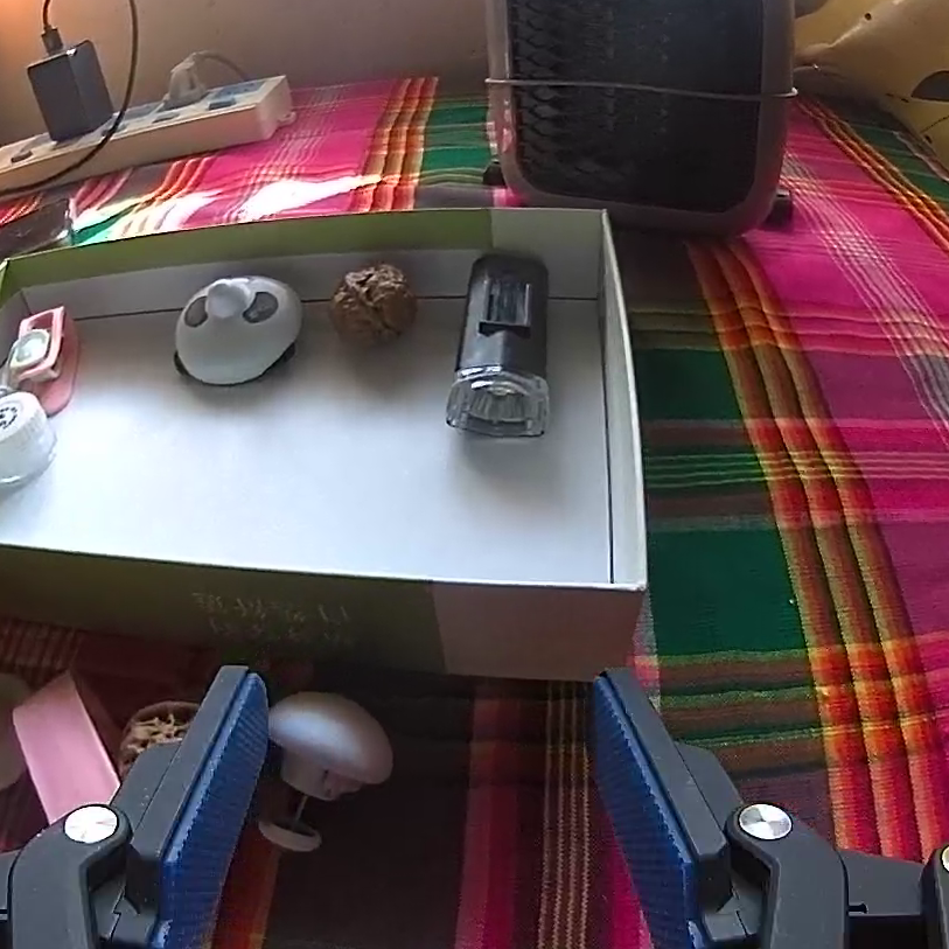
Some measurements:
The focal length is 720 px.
**The small heater at (642, 32) never gets reached by a sideways scan starting at the image centre if the scan goes which way, right or left?**
left

**From the camera's view, can you rule out the small heater at (642, 32) being to the right of the power strip at (246, 111)?**
no

**If a gradient fades the image to black at its top edge, which of the small heater at (642, 32) or the walnut at (376, 306) would be dimmed more?**
the small heater

